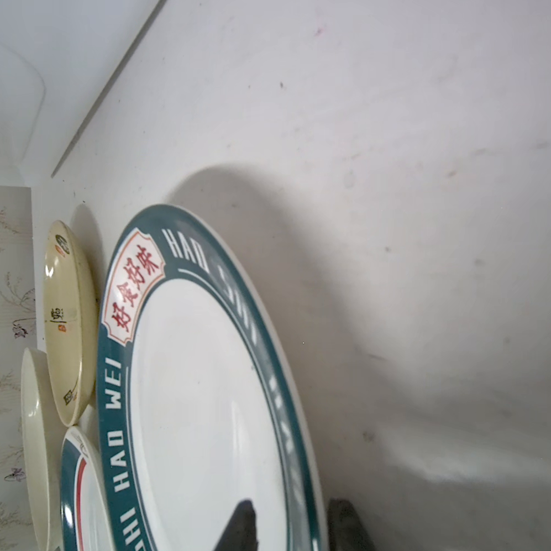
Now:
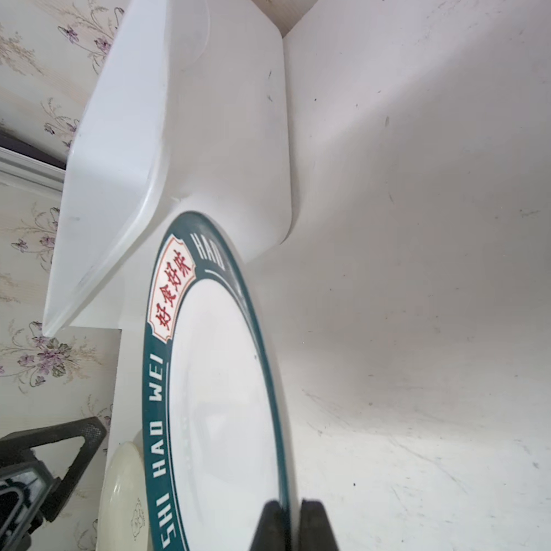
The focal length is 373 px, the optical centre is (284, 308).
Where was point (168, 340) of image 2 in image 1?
moved
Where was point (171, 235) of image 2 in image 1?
moved
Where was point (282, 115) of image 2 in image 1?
out of view
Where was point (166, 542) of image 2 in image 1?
moved
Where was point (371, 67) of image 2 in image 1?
out of view
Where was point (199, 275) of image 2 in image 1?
moved
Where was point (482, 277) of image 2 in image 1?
out of view
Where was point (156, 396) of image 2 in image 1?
moved
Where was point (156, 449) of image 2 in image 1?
moved
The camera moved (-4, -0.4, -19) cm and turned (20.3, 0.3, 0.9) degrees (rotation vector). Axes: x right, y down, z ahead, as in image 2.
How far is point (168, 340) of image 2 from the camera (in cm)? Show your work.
In image 1: it moved, so can't triangulate
Estimated depth: about 21.9 cm
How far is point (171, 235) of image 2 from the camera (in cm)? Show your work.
In image 1: it moved, so can't triangulate
Estimated depth: about 18.8 cm
